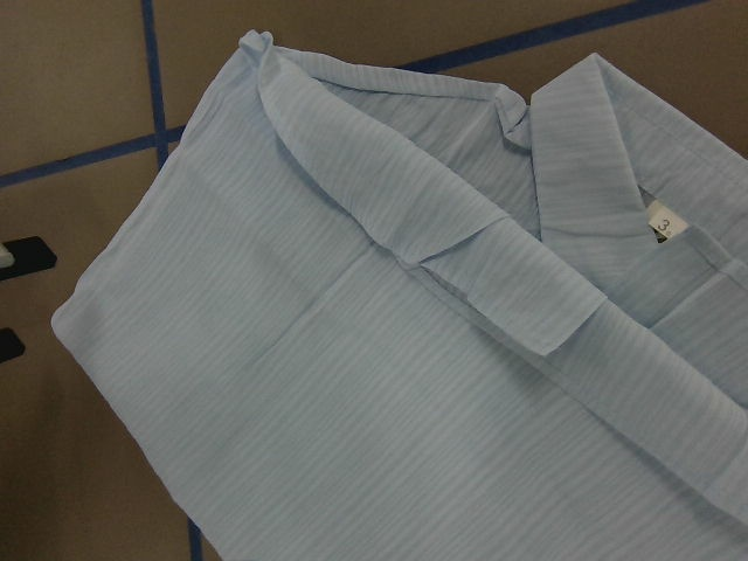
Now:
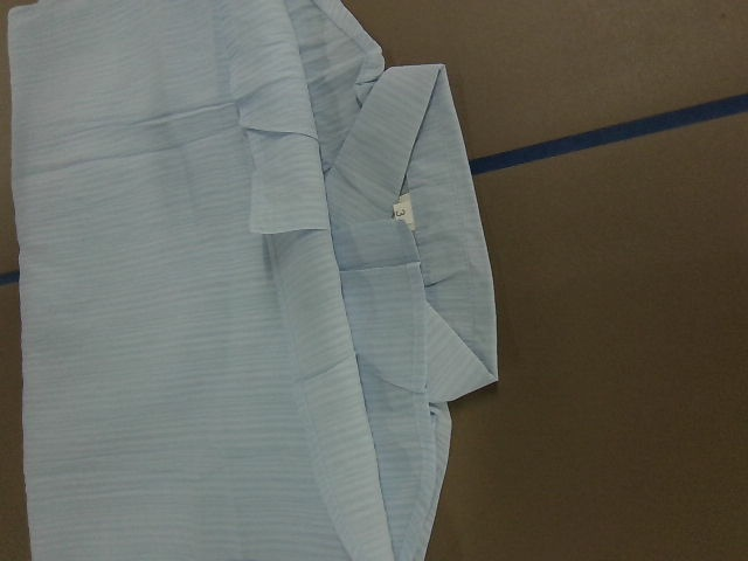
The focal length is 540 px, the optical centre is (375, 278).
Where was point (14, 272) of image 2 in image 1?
out of view
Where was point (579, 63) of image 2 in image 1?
out of view
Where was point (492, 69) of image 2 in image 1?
out of view
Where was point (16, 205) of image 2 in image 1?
out of view
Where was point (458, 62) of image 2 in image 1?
out of view
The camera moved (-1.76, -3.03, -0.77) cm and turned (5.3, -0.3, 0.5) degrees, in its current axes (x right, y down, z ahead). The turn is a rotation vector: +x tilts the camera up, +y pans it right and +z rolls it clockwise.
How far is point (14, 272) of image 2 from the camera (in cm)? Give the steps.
In image 1: out of view, so can't triangulate
Depth ≈ 45.6 cm
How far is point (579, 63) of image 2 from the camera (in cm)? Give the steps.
In image 1: out of view, so can't triangulate
Depth ≈ 31.9 cm
